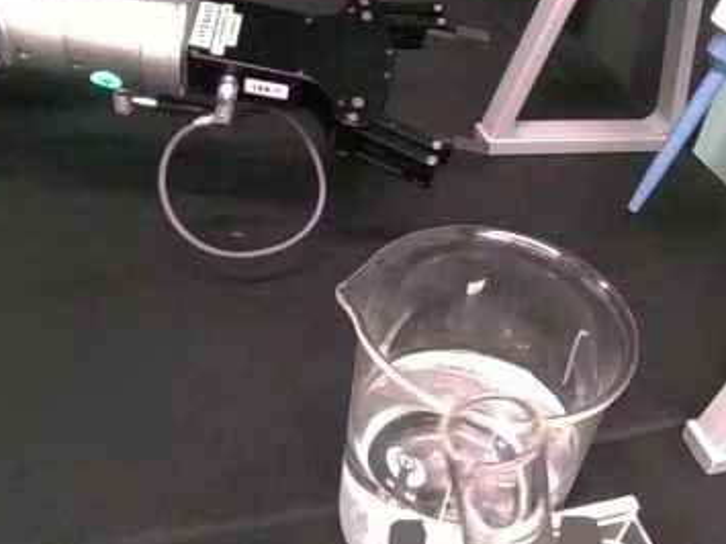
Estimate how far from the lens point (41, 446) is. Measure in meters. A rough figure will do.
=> 0.34
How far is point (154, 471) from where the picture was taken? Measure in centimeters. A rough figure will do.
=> 34
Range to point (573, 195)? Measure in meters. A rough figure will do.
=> 0.54
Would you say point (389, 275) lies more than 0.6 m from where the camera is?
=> Nope
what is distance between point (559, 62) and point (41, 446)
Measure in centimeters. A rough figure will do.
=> 53
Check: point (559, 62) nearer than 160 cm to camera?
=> Yep
